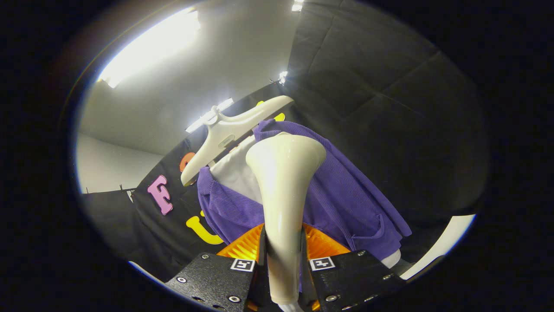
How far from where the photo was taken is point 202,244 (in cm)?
58.5

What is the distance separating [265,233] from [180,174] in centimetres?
81.9

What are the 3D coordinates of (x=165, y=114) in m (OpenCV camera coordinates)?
(-1.429, -0.674, 1.219)

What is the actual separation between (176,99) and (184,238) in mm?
1638

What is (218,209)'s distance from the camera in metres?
0.223

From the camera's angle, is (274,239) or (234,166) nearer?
(274,239)

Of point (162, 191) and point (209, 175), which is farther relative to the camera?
point (162, 191)

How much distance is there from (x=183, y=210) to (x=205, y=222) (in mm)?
163

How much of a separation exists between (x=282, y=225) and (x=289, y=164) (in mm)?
61

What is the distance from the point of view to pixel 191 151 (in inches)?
28.53

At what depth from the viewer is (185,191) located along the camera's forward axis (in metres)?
0.662

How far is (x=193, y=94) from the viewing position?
1.312 m

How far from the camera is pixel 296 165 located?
12.4 centimetres

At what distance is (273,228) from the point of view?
107 millimetres

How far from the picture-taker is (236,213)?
226 mm

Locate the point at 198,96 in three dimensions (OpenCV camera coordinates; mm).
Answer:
(-1056, -945, 1399)

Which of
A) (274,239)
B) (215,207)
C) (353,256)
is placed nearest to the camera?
(353,256)

